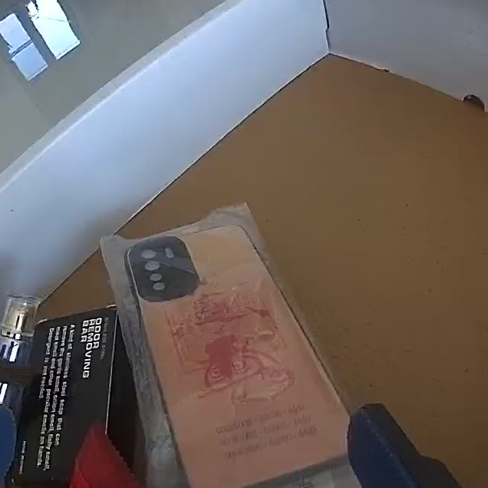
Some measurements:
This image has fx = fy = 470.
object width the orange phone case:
0.077 m
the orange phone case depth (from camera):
0.216 m
